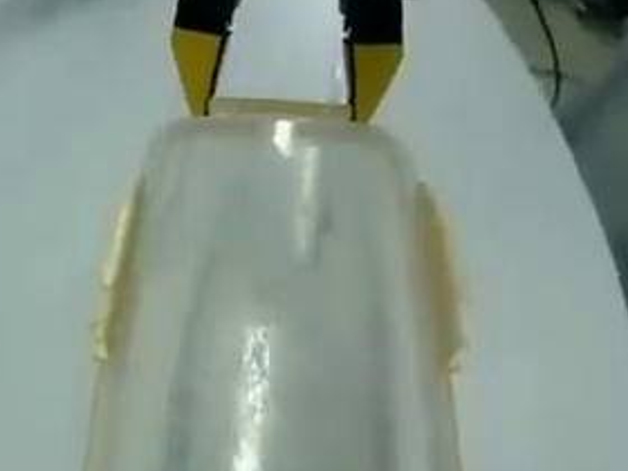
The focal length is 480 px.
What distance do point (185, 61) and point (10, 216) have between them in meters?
0.228

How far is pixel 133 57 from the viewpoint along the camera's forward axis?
0.460m

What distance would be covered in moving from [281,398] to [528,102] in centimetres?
39.9

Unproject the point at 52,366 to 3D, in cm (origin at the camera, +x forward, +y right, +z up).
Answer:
(24.1, -15.3, -7.1)

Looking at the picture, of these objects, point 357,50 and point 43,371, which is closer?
point 357,50

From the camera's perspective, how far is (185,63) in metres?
0.187

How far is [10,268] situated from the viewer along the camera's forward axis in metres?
0.285

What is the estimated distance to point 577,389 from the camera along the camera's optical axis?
0.815ft

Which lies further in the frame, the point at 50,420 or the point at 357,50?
the point at 50,420

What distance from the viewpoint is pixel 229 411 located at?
0.173 m

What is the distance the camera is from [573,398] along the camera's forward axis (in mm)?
245

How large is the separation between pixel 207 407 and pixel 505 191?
0.908ft

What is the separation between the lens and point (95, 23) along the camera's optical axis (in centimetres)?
53.3

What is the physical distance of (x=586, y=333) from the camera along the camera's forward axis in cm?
27.3

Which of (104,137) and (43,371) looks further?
(104,137)

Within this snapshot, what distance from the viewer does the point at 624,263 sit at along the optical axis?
1.167 ft

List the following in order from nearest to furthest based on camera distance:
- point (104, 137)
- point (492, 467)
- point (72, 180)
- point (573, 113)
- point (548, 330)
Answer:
point (492, 467) → point (548, 330) → point (72, 180) → point (104, 137) → point (573, 113)

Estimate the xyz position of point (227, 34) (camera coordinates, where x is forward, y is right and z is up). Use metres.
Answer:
(0.184, -0.033, 0.085)

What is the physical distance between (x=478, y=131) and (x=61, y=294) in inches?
13.74

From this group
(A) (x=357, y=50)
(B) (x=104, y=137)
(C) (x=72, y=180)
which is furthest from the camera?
(B) (x=104, y=137)

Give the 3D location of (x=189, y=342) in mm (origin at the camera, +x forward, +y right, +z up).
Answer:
(191, -52, -44)

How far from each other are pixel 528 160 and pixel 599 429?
22.5 cm

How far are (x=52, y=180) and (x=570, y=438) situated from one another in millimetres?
407
